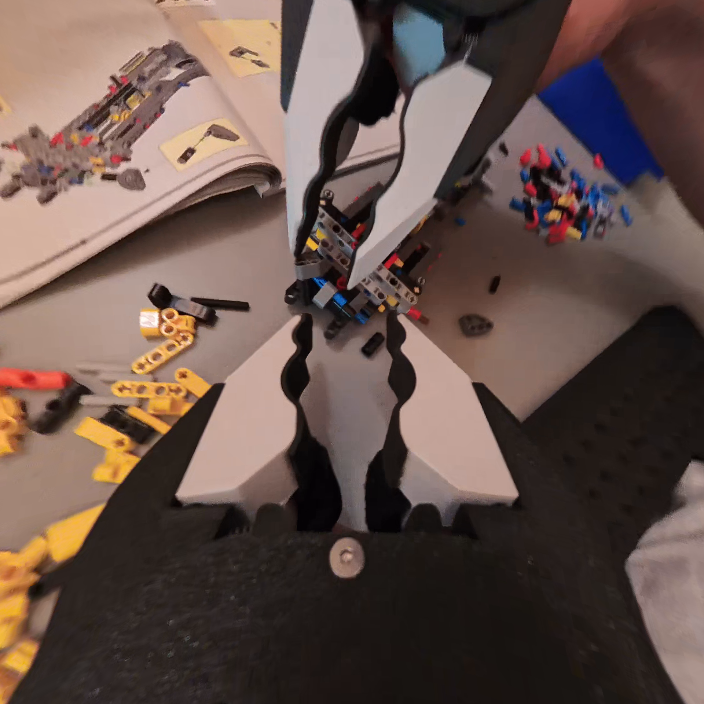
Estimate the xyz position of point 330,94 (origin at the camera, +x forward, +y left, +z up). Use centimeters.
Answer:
(11.9, 0.9, 10.4)

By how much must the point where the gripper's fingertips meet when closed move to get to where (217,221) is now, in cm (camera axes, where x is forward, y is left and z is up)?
(3.7, 8.6, 6.9)

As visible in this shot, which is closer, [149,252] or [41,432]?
[41,432]

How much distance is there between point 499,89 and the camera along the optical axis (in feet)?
0.34

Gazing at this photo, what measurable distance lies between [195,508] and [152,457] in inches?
0.77

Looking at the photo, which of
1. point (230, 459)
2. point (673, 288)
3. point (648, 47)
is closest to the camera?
point (230, 459)

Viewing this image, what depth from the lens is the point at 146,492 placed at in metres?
0.06

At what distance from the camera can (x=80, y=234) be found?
0.501 ft

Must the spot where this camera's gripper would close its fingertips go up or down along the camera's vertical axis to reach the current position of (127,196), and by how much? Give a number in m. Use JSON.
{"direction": "up", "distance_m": 0.070}

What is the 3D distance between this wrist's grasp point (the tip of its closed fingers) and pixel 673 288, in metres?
0.40

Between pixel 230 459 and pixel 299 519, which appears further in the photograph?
pixel 299 519

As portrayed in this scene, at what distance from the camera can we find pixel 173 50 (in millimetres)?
192

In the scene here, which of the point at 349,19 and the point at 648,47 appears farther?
the point at 648,47

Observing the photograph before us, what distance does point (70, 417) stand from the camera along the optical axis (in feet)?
0.45

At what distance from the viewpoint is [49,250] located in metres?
0.15

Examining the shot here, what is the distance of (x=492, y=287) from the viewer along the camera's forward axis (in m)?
0.24

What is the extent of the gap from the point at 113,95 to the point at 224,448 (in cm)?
23.4

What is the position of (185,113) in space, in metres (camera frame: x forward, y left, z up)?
(0.177, 0.100, 0.143)

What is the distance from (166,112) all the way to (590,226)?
0.39m

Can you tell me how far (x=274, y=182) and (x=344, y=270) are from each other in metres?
0.08

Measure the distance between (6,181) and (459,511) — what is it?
0.834 ft

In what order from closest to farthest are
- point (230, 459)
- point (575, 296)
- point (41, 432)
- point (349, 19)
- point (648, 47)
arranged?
point (230, 459)
point (349, 19)
point (41, 432)
point (648, 47)
point (575, 296)

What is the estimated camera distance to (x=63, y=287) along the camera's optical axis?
0.15 m

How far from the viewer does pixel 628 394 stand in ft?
0.74

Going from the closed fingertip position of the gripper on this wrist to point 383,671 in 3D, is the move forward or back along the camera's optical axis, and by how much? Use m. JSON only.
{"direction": "back", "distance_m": 0.114}

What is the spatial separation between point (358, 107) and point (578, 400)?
9.26 inches

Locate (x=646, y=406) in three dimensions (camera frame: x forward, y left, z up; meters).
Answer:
(0.229, -0.228, -0.042)
